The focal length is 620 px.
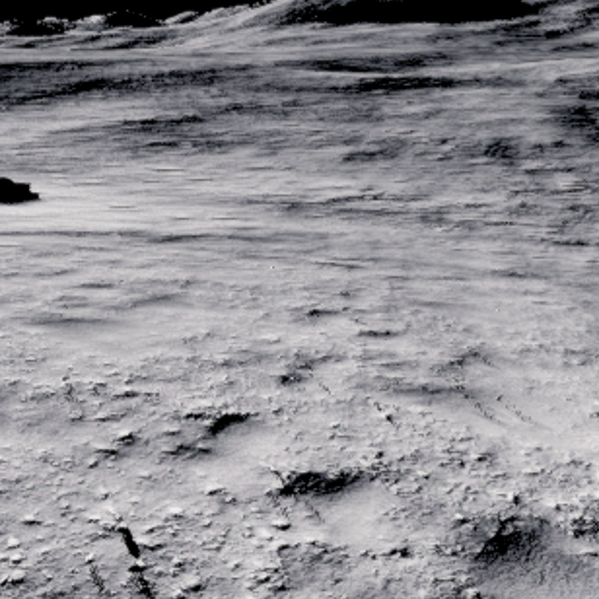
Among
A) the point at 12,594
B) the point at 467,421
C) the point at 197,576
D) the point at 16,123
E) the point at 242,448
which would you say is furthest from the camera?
the point at 16,123

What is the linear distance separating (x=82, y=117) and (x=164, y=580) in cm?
4970

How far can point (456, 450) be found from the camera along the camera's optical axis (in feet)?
17.2

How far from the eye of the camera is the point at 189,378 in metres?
5.97

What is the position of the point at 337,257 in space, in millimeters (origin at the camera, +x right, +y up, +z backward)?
(701, 894, -14061)

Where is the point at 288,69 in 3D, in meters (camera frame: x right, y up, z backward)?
(-2.08, 29.35, -82.34)

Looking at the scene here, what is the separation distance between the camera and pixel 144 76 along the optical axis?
221 feet

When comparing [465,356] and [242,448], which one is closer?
[242,448]

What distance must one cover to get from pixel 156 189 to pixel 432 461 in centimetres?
2072

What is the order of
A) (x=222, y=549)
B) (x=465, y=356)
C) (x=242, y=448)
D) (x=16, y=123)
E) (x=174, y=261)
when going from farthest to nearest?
(x=16, y=123) > (x=174, y=261) > (x=465, y=356) > (x=242, y=448) > (x=222, y=549)

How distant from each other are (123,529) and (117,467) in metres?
0.78

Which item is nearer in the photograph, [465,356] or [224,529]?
[224,529]

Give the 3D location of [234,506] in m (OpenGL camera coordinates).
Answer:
(-0.44, -1.34, -3.97)

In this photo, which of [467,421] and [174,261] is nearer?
[467,421]

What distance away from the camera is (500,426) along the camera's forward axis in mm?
5882

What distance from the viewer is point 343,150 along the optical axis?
123 ft

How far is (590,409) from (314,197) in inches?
746

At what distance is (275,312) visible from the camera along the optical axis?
8816 millimetres

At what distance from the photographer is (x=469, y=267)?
48.5ft

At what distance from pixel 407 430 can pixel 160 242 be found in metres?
9.26

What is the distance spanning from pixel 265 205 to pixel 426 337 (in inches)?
560

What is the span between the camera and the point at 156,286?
30.8ft

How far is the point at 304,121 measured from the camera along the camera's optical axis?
47186mm
